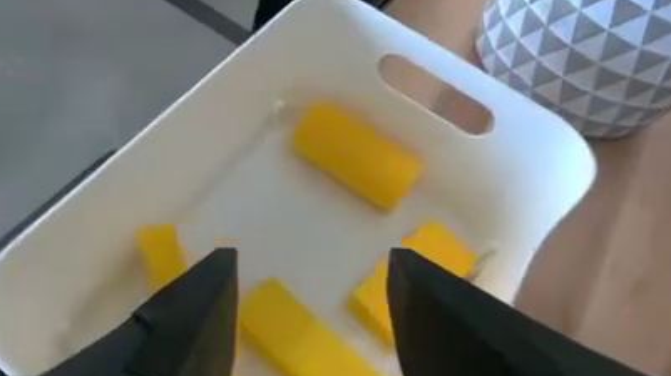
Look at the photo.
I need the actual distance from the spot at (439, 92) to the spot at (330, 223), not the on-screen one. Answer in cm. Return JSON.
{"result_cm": 12.8}

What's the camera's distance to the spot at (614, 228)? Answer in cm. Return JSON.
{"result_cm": 32.2}

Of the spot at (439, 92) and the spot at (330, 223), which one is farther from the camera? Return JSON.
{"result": "spot at (439, 92)"}

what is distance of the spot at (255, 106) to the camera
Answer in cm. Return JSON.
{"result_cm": 25.1}

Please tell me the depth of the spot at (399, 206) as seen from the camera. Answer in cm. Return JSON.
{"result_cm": 28.2}

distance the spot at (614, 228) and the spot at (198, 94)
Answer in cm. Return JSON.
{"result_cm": 24.9}

